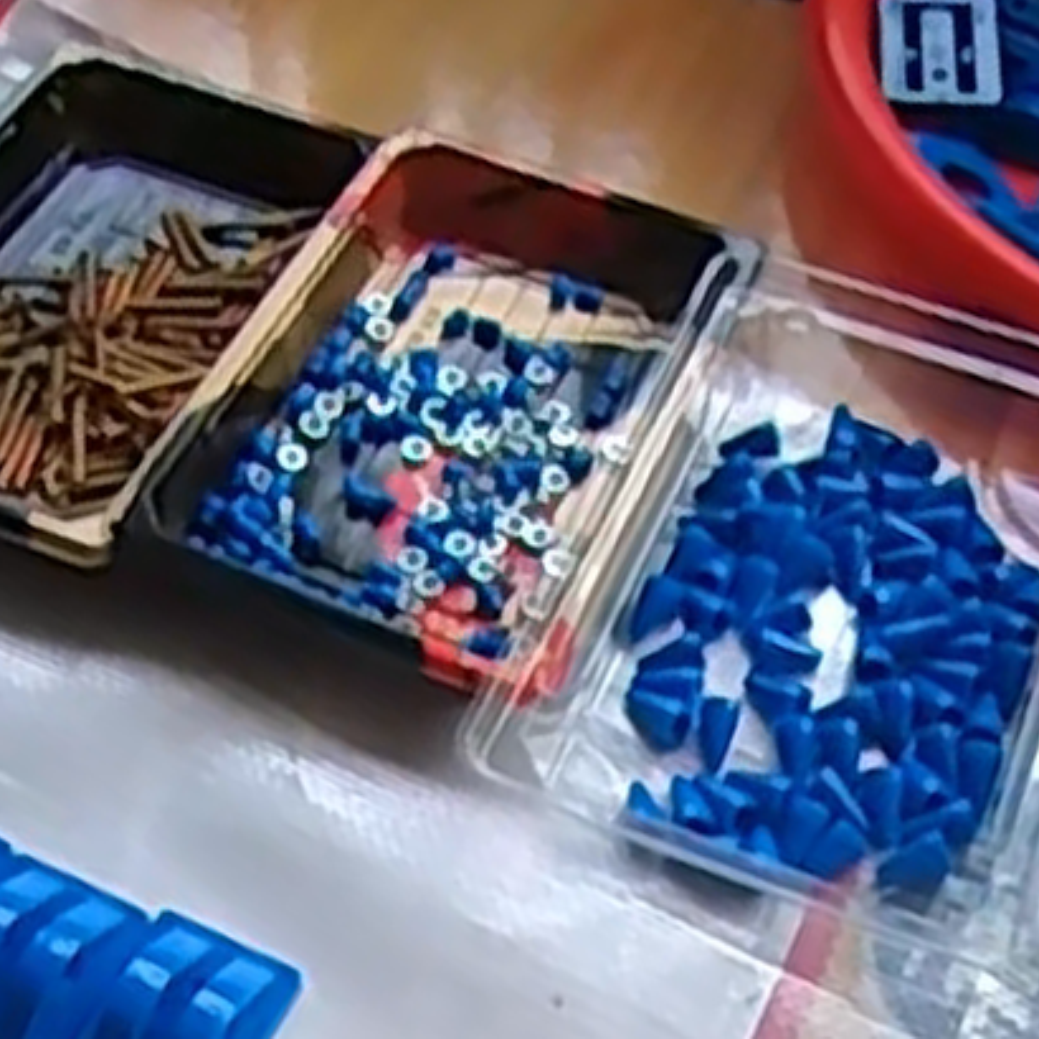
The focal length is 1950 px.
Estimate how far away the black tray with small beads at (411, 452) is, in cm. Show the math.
Edges: (654, 204), (437, 680)
Actual span ~ 13.1 cm
Span in the image = sqrt((654 - 437)**2 + (680 - 204)**2) = 523 px
Depth = focal length * actual span / span in the image = 1950 * 13.1 / 523 = 48.8 cm
